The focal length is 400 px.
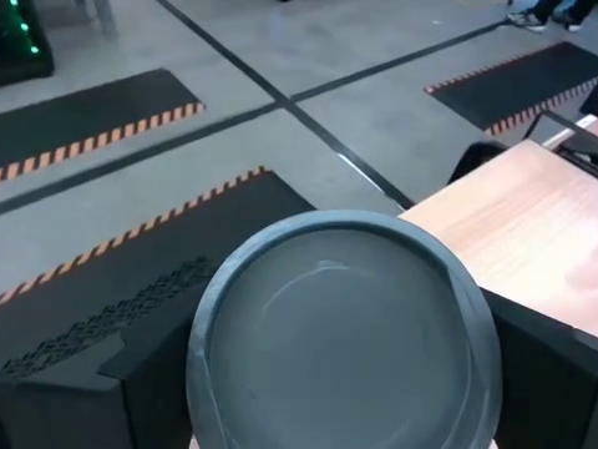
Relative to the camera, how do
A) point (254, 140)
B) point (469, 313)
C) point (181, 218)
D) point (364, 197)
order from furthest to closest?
point (254, 140) → point (364, 197) → point (181, 218) → point (469, 313)

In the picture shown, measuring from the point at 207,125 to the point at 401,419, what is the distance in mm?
2035

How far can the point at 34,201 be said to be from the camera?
5.184 ft

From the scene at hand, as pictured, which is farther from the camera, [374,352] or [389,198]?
[389,198]

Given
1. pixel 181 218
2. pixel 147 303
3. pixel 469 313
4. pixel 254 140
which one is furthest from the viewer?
pixel 254 140

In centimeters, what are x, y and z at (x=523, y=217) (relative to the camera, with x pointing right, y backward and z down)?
(18.7, -33.6, -0.6)

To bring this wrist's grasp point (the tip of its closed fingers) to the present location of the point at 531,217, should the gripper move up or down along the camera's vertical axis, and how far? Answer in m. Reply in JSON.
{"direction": "up", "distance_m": 0.026}

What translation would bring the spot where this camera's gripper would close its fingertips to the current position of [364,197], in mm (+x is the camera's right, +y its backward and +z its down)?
(272, -1641, -135)

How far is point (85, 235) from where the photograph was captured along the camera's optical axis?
4.890ft

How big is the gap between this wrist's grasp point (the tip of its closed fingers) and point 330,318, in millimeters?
20

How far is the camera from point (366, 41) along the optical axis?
2.71m

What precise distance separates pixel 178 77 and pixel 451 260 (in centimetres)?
243.0

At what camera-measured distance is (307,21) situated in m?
2.85

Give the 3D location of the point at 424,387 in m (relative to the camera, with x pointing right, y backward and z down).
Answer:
(0.027, -0.085, 0.035)

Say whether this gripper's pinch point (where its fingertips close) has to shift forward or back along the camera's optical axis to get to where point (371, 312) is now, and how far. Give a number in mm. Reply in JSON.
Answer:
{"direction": "back", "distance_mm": 20}

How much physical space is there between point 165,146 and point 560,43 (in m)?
2.88

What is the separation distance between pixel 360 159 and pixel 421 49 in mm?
1279

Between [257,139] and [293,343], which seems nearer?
[293,343]

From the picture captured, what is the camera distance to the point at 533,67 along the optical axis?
2.65 metres

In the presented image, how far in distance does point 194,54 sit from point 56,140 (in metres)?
1.01

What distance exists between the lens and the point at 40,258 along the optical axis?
1410 mm

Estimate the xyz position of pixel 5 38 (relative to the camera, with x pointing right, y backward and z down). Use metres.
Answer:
(-1.503, -2.033, -0.953)

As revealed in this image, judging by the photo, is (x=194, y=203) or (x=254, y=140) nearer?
(x=194, y=203)

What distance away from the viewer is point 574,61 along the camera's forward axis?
2743mm

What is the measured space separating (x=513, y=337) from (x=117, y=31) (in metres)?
3.03

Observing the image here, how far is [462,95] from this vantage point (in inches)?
92.99

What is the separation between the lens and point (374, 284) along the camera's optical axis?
0.09 meters
